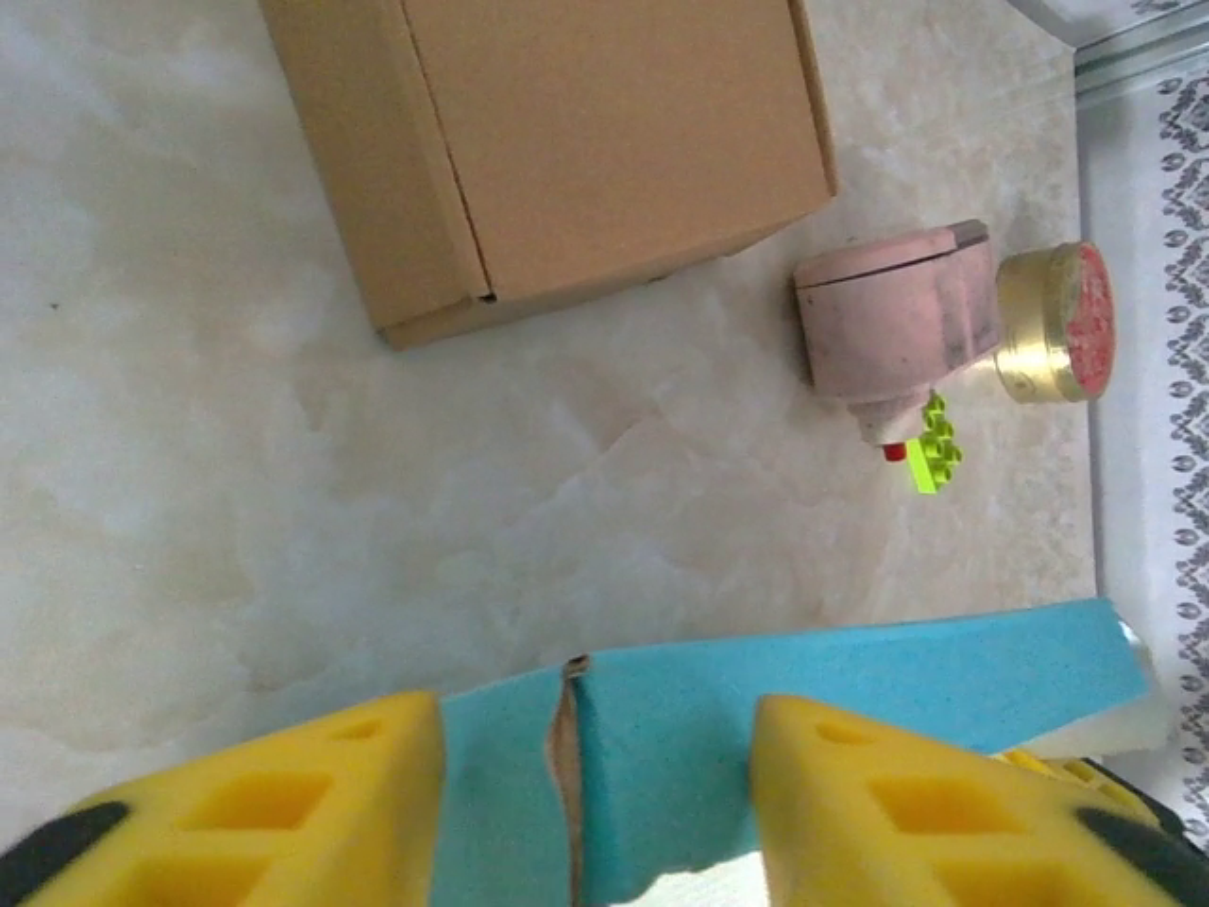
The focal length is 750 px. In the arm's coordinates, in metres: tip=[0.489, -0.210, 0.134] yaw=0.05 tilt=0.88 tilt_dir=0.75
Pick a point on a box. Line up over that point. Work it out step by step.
Box: pixel (526, 155)
Where the gripper would land: (598, 731)
Error right in the picture ≈ 0.031 m, after correcting for the viewing angle (in raw pixels, the point is left of the landing spot)
Error up in the picture ≈ 0.107 m
Picture right, in the arm's axes = (cos(yaw), sin(yaw)) = (cos(0.05), sin(0.05)) = (0.999, 0.050)
Picture up, in the arm's axes = (-sin(yaw), cos(yaw)) = (-0.050, 0.999)
Move = error right × picture right + error up × picture up = 0.031 × (0.999, 0.050) + 0.107 × (-0.050, 0.999) = (0.026, 0.108) m
Target = tip + move = (0.489, -0.210) + (0.026, 0.108) = (0.515, -0.102) m
Length of the move = √(0.026² + 0.108²) = 0.111 m
Lined up already (within 0.02 m)? 0.111 ≥ 0.02, so no
